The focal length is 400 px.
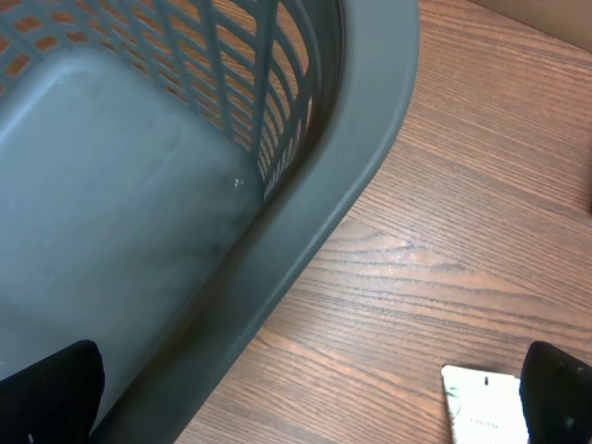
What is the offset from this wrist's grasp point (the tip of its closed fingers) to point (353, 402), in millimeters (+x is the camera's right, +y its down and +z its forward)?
(51, 131, 268)

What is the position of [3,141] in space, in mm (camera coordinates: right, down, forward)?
(-260, -72, 358)

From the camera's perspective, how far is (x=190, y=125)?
369 mm

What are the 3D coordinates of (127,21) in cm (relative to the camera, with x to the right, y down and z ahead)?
(-11.9, -14.2, 28.4)

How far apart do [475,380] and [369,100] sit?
36.5 cm

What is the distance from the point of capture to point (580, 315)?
0.379 meters

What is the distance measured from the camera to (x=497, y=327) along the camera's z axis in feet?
1.230

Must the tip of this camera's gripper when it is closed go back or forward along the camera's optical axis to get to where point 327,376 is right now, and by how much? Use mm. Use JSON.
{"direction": "forward", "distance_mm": 270}

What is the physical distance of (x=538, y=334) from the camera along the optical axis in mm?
376

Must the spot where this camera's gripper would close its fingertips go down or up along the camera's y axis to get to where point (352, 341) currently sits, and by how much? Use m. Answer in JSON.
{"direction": "down", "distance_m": 0.076}

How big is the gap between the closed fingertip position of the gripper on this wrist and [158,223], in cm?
29.7

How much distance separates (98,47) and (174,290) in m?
0.225

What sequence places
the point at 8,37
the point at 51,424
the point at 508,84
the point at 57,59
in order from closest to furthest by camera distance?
the point at 51,424, the point at 8,37, the point at 57,59, the point at 508,84

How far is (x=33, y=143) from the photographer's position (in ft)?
1.183

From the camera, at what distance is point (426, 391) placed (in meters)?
0.070

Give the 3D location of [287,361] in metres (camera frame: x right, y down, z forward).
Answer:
(-0.007, 0.128, 0.365)

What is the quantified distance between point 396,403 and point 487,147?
262 millimetres

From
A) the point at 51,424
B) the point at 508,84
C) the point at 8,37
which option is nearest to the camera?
the point at 51,424

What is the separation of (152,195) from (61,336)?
0.145m

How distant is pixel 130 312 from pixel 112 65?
223 millimetres

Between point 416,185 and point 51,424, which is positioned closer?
point 51,424

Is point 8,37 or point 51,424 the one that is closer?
point 51,424

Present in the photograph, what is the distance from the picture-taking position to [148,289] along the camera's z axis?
1.171 feet

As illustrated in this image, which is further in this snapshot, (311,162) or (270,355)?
(270,355)

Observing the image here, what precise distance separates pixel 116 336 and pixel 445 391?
0.302 m

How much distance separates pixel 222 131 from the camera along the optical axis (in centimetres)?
36.2

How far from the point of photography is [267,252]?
0.082m
